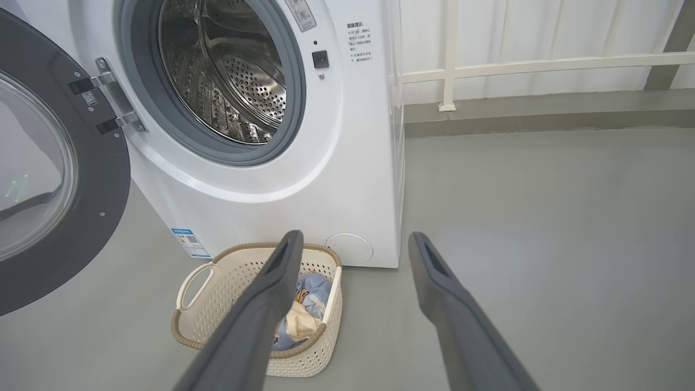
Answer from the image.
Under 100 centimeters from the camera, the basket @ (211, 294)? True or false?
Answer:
True.
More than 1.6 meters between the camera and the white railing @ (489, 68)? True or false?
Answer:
False.
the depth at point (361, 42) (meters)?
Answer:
0.329 meters.
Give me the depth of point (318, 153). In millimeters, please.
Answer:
456 millimeters.
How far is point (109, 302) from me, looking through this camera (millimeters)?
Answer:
666 millimeters.
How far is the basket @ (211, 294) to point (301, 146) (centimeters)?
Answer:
33.4 centimeters.
